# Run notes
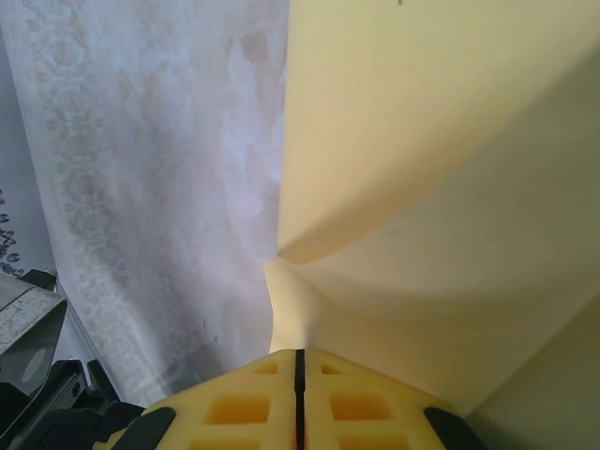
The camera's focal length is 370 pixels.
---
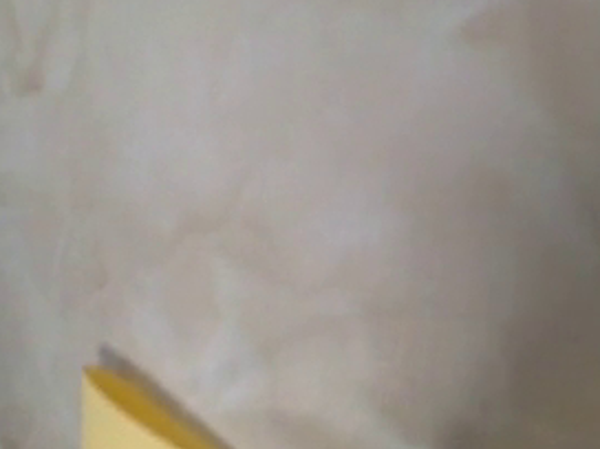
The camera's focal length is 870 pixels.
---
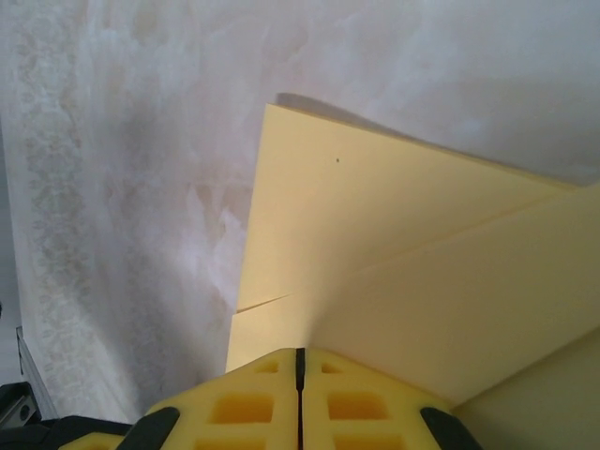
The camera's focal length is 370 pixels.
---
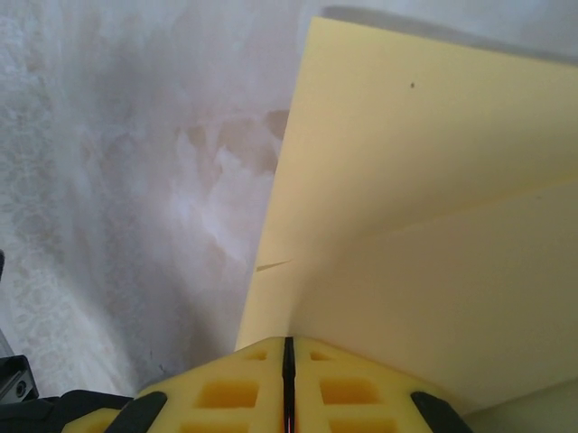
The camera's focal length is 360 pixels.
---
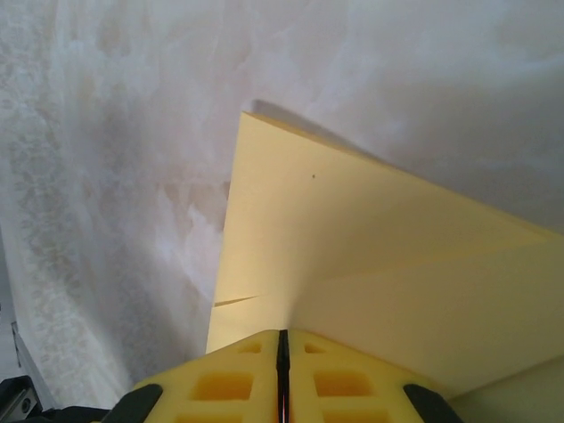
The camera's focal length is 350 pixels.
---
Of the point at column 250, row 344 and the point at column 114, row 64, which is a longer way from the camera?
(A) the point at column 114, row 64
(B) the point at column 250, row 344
A
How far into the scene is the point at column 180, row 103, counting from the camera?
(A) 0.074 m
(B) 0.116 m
B
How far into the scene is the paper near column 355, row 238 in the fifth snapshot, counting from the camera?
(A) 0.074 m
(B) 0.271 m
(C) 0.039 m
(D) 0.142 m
A
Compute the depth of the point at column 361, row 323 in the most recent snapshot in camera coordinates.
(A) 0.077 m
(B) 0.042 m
A
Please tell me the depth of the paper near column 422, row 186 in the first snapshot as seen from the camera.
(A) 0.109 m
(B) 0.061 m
B
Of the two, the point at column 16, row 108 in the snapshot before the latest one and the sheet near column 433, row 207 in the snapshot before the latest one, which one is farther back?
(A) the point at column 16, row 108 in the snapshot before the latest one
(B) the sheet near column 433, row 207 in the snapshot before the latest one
A
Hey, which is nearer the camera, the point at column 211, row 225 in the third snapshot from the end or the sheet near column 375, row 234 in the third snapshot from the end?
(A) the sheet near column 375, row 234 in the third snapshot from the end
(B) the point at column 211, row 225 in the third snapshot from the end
A
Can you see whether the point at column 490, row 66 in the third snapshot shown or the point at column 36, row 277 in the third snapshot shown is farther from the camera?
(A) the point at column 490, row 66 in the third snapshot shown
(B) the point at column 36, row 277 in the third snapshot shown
B
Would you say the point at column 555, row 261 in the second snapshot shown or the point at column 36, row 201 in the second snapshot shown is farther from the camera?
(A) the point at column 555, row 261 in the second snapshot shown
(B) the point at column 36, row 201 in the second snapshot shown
B
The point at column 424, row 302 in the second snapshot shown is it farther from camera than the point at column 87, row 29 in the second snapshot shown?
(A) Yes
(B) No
B
